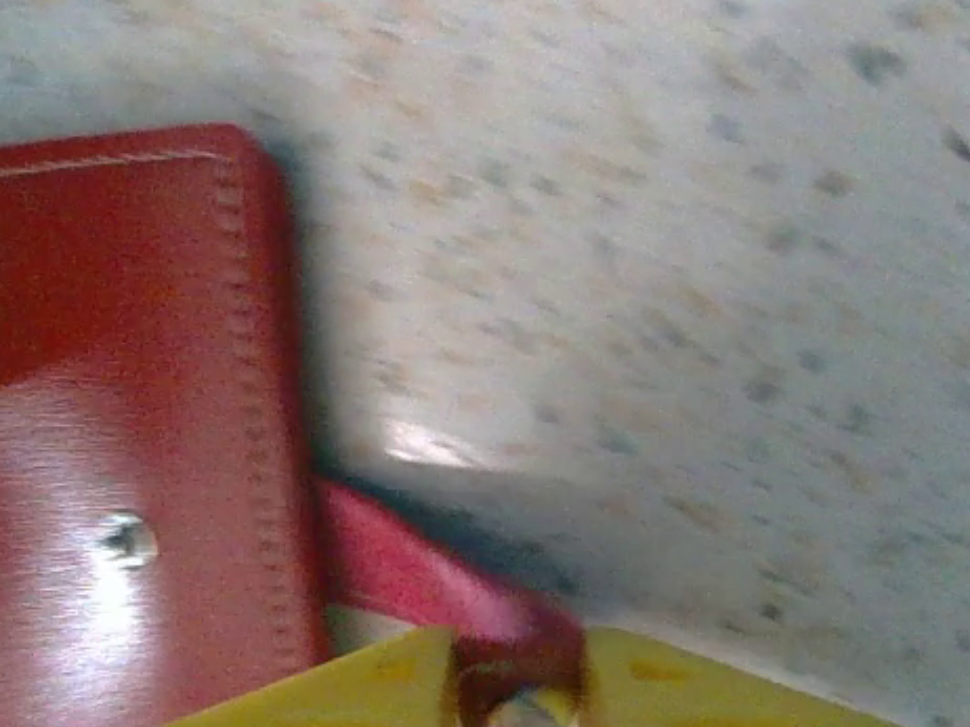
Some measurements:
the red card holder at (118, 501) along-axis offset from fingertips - 1 in.
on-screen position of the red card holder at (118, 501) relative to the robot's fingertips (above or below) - Above.
